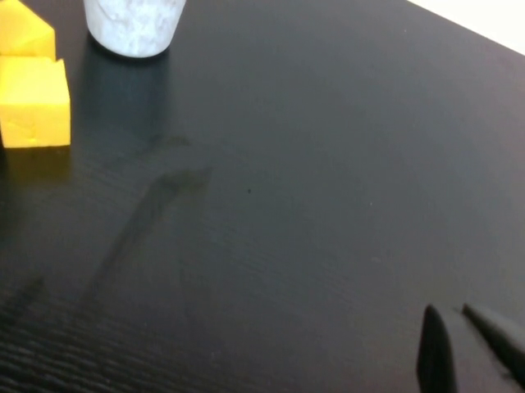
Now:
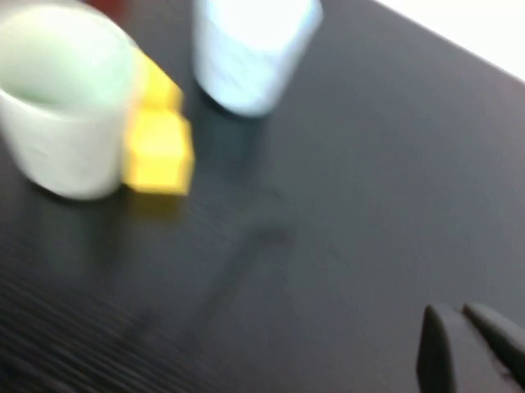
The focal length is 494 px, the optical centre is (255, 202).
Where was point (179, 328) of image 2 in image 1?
[74, 294]
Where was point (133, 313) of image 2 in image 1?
[16, 284]
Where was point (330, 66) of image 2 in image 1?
[230, 4]
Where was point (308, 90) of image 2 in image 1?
[208, 29]
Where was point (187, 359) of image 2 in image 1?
[87, 326]
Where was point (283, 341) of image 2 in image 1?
[198, 293]
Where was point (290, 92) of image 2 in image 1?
[188, 32]
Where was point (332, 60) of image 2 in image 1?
out of view
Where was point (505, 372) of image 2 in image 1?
on the gripper
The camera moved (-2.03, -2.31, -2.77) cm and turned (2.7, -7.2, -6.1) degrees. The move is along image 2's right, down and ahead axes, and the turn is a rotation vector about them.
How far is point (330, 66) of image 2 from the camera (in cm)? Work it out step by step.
Match in image 1: (230, 4)
Lens distortion: small
Without the rotation = (230, 4) rotated by (-2.7, 7.2, 6.1) degrees = (312, 32)
Shift in y = 32 - 66 = -34 px
Pixels from centre = 32 - 202 = -170 px
Depth = (focal length * move down - pixels from centre * move ahead) / shift = (494 * (-2.31) - (-170) * (-2.77)) / (-34) = (-1141.14 - 470.9) / (-34) = -1612.04 / (-34) = 47.4 cm
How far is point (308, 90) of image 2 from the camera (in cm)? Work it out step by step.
Match in image 1: (208, 29)
Lens distortion: small
Without the rotation = (208, 29) rotated by (-2.7, 7.2, 6.1) degrees = (287, 54)
Shift in y = 54 - 90 = -36 px
Pixels from centre = 54 - 202 = -148 px
Depth = (focal length * move down - pixels from centre * move ahead) / shift = (494 * (-2.31) - (-148) * (-2.77)) / (-36) = (-1141.14 - 409.96) / (-36) = -1551.1 / (-36) = 43.1 cm
